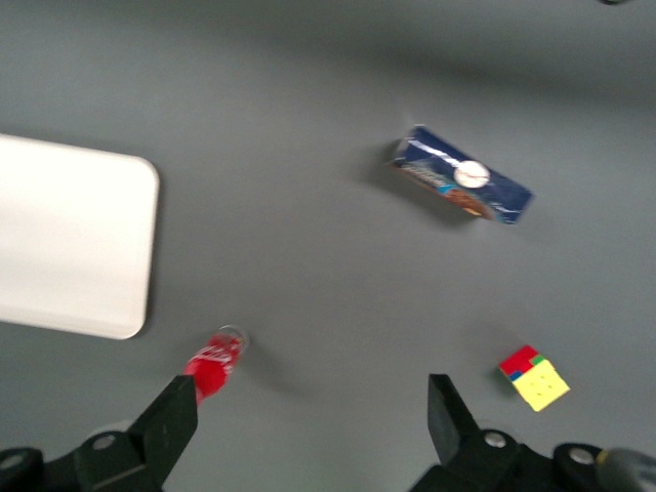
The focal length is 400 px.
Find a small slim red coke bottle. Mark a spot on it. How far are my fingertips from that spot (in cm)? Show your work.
Where the fingertips would meet: pixel (308, 382), depth ≈ 15.5 cm
Small slim red coke bottle: pixel (210, 368), depth ≈ 47.2 cm
Forward = object depth - fingertip depth = 47.2 - 15.5 = 31.7 cm
Right of the fingertips ≈ -13.7 cm
Down from the fingertips ≈ 9.3 cm
Total distance = √(forward² + right² + down²) = √(31.7² + (-13.7)² + 9.3²) = 35.8 cm
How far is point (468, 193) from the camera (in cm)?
45.1
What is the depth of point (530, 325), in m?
0.588
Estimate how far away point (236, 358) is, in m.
0.544
